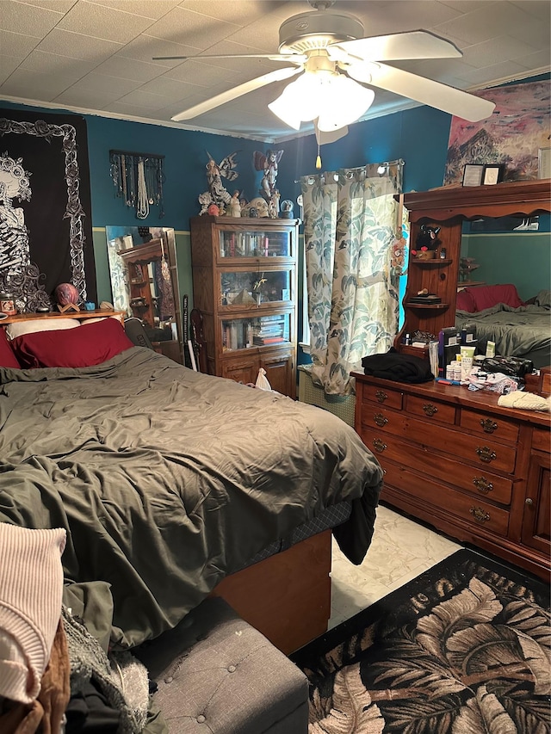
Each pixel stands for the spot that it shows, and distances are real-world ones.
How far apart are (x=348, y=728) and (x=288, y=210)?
372 centimetres

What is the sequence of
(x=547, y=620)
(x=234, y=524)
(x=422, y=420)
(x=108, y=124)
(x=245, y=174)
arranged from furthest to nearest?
(x=245, y=174)
(x=108, y=124)
(x=422, y=420)
(x=547, y=620)
(x=234, y=524)

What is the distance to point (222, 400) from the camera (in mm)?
2414

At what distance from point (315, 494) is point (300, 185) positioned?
3156mm

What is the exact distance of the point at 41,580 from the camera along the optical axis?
0.97 meters

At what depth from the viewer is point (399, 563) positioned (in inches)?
101

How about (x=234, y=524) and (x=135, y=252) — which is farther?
(x=135, y=252)

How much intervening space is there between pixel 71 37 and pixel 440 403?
2444 millimetres

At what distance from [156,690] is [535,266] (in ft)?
8.40

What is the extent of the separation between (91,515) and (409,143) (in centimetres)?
309

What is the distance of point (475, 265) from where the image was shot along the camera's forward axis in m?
2.94

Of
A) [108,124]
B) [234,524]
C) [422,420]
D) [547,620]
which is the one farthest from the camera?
[108,124]

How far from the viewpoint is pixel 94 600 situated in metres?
1.25

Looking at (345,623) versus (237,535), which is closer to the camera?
(237,535)

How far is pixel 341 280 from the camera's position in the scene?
153 inches

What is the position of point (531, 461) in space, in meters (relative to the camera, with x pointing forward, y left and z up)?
(2.37, -1.18, -0.44)

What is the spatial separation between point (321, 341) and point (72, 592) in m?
3.27

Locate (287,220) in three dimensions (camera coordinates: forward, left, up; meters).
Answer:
(4.30, -0.10, 1.22)

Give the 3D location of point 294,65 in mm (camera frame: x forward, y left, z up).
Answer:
(2223, -84, 1300)

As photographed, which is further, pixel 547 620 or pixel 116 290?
pixel 116 290

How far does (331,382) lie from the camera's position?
4086 millimetres

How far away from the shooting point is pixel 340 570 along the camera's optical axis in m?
2.53

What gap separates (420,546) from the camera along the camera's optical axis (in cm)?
268
